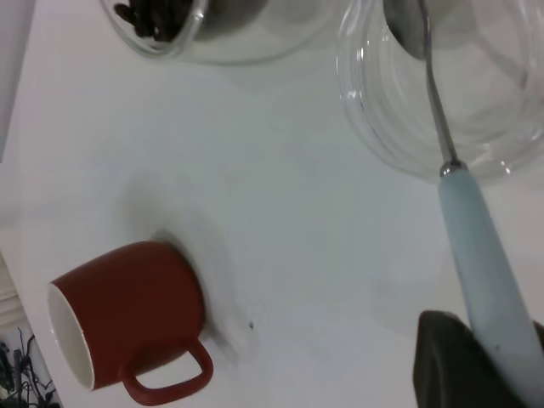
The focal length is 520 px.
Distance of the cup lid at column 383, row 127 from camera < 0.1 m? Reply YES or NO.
NO

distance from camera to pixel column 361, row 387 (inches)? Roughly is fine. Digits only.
11

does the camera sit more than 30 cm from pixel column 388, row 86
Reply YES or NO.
NO

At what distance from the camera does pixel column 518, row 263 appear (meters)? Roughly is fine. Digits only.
0.19

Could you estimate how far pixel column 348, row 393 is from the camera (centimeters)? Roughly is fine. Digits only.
29

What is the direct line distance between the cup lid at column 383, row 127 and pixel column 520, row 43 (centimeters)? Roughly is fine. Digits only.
6

